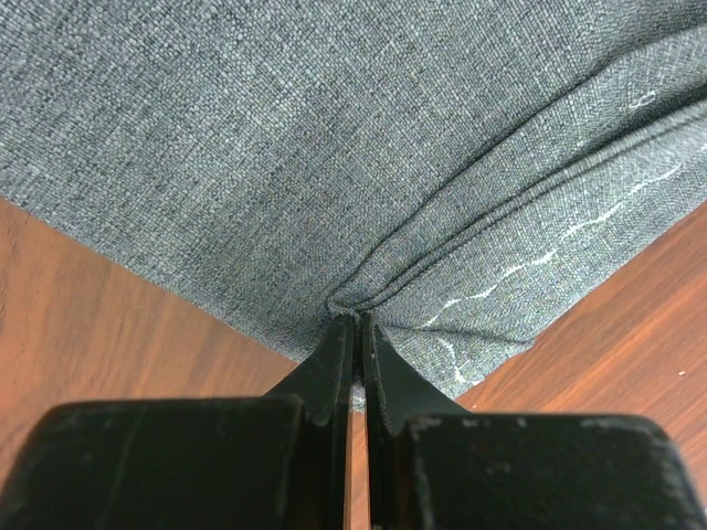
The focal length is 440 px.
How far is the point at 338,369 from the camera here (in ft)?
0.314

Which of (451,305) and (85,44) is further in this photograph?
(451,305)

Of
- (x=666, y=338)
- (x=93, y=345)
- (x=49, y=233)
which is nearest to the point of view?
(x=49, y=233)

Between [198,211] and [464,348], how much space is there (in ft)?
0.331

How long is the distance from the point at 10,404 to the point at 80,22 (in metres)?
0.124

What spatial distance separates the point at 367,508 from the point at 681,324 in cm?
18.9

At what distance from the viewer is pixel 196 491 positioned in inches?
1.18

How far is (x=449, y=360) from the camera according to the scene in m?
0.158

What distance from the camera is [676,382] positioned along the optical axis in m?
0.246

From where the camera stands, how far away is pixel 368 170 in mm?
127

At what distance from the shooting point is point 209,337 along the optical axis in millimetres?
149

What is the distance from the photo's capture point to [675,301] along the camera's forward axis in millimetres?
205

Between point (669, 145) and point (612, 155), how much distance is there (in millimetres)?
18

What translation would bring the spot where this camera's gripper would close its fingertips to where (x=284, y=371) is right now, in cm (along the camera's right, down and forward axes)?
(-2.8, 2.0, 1.6)

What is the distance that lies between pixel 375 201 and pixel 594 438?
0.107 meters

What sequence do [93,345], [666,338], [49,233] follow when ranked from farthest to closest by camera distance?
[666,338]
[93,345]
[49,233]

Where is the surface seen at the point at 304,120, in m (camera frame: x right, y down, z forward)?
(-0.016, -0.040, 0.116)

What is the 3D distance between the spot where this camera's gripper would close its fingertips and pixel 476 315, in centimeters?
4.2

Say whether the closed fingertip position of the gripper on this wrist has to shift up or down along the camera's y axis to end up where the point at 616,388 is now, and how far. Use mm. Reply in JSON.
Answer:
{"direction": "down", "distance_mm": 45}

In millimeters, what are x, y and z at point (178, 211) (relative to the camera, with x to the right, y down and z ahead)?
(-51, -17, 121)

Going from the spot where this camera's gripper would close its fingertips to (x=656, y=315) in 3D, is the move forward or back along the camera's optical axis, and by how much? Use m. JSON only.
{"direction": "forward", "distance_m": 0.057}

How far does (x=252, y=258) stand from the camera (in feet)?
0.438

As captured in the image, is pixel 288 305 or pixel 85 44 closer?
pixel 85 44

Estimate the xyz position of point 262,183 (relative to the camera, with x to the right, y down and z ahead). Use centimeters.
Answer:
(-2.8, -2.5, 12.2)

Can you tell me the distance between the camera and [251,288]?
0.455 feet

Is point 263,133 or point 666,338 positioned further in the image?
point 666,338

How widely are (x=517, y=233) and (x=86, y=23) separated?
0.415 feet
